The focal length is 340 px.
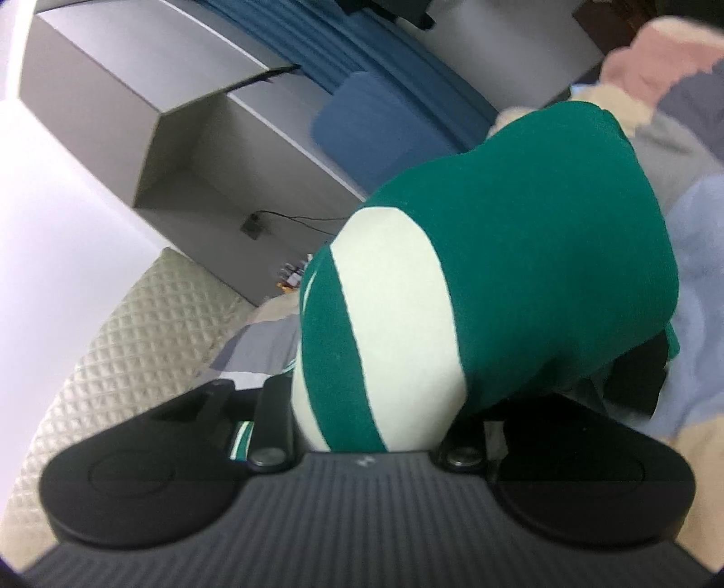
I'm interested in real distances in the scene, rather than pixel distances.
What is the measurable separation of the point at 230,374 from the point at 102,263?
2.925 ft

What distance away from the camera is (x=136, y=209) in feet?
3.75

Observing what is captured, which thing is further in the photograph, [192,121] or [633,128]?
[192,121]

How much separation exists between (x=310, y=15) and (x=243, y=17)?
463mm

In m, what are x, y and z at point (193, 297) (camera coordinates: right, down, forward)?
(-0.612, 0.037, 1.078)

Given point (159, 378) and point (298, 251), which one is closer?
point (159, 378)

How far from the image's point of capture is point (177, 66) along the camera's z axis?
103.5cm

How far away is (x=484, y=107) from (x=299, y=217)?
1.46 m

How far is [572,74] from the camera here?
1.69 metres

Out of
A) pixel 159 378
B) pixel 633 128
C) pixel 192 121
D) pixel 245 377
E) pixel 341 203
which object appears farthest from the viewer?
pixel 341 203

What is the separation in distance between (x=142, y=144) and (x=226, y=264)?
616 mm

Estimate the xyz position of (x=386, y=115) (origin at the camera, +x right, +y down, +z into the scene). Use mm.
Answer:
(69, -660, 1188)

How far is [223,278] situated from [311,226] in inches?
19.05

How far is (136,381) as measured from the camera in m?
0.81

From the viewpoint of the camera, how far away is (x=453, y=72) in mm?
1886

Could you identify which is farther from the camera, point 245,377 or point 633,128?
point 245,377

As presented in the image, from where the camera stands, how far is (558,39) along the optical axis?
154.8cm

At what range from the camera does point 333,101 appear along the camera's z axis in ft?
3.97

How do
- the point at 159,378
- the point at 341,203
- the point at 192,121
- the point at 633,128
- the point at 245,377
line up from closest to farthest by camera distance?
the point at 633,128 → the point at 245,377 → the point at 159,378 → the point at 192,121 → the point at 341,203

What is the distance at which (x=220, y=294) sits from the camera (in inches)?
45.78

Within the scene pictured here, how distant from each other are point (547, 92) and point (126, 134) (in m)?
2.46

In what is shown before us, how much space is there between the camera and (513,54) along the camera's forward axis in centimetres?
172.8

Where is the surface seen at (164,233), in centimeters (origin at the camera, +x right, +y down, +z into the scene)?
(-83.1, -21.8, 119.1)
